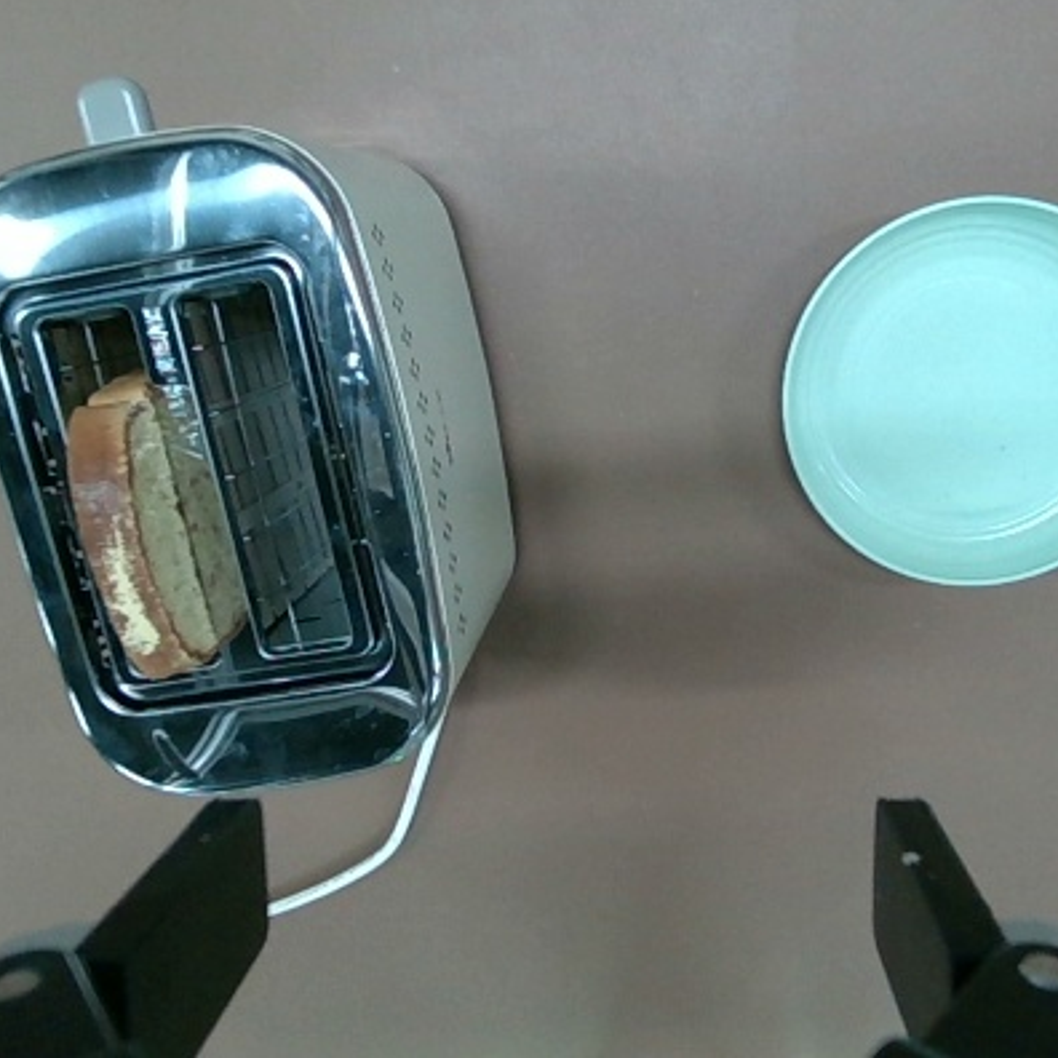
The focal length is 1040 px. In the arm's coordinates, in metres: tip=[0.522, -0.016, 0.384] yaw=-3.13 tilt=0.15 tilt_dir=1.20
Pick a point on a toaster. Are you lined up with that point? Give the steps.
Toaster: pixel (276, 281)
Going straight down, the gripper lands at: (659, 381)
Gap right in the image: about -0.125 m
Gap up in the image: about 0.070 m
Image right, in the arm's axes = (cos(yaw), sin(yaw)) = (cos(-3.13), sin(-3.13)) = (-1.000, -0.012)
Image up, in the arm's axes = (-sin(yaw), cos(yaw)) = (0.012, -1.000)
Move = gap right * image right + gap up * image up = -0.125 * (-1.000, -0.012) + 0.070 * (0.012, -1.000) = (0.126, -0.069) m
Goal = tip + move = (0.522, -0.016) + (0.126, -0.069) = (0.648, -0.085) m
Length of the move = sqrt(0.126^2 + (-0.069)^2) = 0.144 m
Lined up (within 0.02 m)? 0.144 >= 0.02, so no
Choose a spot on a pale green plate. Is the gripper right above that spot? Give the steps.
Pale green plate: pixel (984, 370)
Going straight down, the gripper lands at: (659, 381)
Gap right in the image: about 0.168 m
Gap up in the image: about 0.004 m
Image right, in the arm's axes = (cos(yaw), sin(yaw)) = (cos(-3.13), sin(-3.13)) = (-1.000, -0.012)
Image up, in the arm's axes = (-sin(yaw), cos(yaw)) = (0.012, -1.000)
Move = gap right * image right + gap up * image up = 0.168 * (-1.000, -0.012) + 0.004 * (0.012, -1.000) = (-0.168, -0.006) m
Goal = tip + move = (0.522, -0.016) + (-0.168, -0.006) = (0.354, -0.022) m
Length of the move = sqrt((-0.168)^2 + (-0.006)^2) = 0.168 m
Lined up (within 0.02 m)? 0.168 >= 0.02, so no
